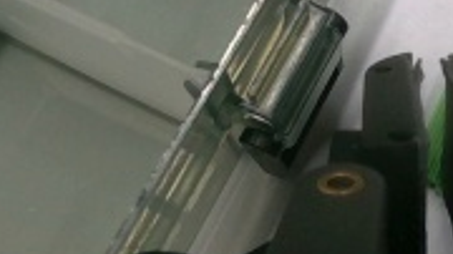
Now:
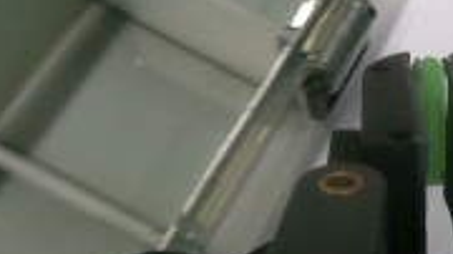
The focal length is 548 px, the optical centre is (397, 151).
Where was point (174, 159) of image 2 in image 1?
[78, 238]
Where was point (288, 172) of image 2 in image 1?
[238, 246]
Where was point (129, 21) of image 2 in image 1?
[8, 42]
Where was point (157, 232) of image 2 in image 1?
out of view
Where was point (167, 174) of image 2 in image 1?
out of view
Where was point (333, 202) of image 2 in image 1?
on the gripper
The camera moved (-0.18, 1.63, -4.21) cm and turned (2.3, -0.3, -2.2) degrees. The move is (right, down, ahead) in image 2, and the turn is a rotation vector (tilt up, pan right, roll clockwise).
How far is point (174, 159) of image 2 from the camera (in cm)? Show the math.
Same point in image 1: (78, 238)
Lens distortion: small
Corrected for the turn = (78, 238) rotated by (-2.3, 0.3, 2.2) degrees = (76, 248)
Disparity in x = 76 - 174 = -98 px
Pixels from centre = 76 - 397 = -321 px
Depth = (focal length * move right - pixels from centre * move ahead) / disparity = (548 * (-0.18) - (-321) * (-4.21)) / (-98) = (-98.64 - 1351.41) / (-98) = -1450.05 / (-98) = 14.8 cm
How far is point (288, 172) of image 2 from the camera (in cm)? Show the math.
Same point in image 1: (238, 246)
Lens distortion: small
Corrected for the turn = (238, 246) rotated by (-2.3, 0.3, 2.2) degrees = (236, 262)
Disparity in y = 262 - 172 = 90 px
Pixels from centre = 262 - 151 = 111 px
Depth = (focal length * move down - pixels from centre * move ahead) / disparity = (548 * 1.63 - 111 * (-4.21)) / 90 = (893.24 - (-467.31)) / 90 = 1360.55 / 90 = 15.1 cm
